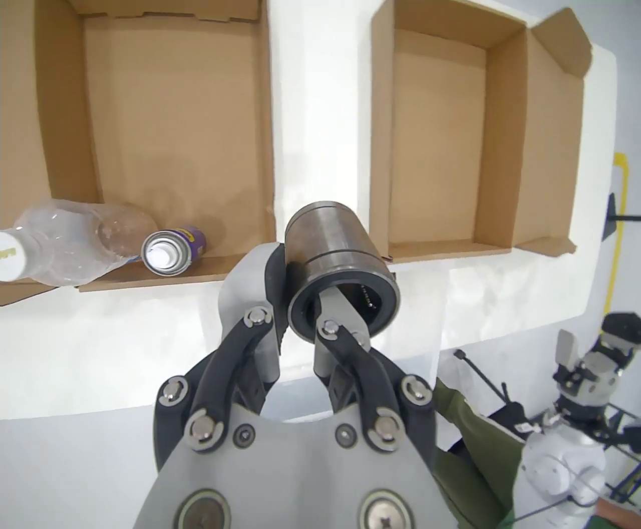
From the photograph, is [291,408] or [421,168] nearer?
[421,168]

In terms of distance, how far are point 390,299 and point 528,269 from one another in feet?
1.758

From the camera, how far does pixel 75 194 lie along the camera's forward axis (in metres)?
0.243

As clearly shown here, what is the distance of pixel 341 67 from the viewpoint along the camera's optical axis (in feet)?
1.005

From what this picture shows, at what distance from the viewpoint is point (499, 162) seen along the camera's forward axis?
35.4cm

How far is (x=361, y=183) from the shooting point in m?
0.348

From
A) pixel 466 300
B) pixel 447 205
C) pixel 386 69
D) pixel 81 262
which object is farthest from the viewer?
pixel 466 300

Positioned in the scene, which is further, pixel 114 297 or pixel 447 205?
pixel 447 205

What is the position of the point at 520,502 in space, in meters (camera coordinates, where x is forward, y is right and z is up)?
(0.371, 0.388, -0.420)

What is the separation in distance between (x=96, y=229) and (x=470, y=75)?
52.2 cm

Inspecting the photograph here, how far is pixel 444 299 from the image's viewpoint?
0.305 meters

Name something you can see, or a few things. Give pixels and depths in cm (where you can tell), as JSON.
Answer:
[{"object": "bottle", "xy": [65, 241], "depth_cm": 15.6}, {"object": "spray can", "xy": [173, 248], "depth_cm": 22.1}, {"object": "metal cylinder", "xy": [335, 246]}]

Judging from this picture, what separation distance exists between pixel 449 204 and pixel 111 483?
2.014m

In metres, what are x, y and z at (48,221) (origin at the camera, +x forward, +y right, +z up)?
(0.145, -0.167, 0.030)

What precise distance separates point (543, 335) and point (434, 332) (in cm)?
208.0

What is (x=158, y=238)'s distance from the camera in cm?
21.9

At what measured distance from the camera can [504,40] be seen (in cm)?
31.5

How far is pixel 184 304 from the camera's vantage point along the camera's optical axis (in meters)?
0.331
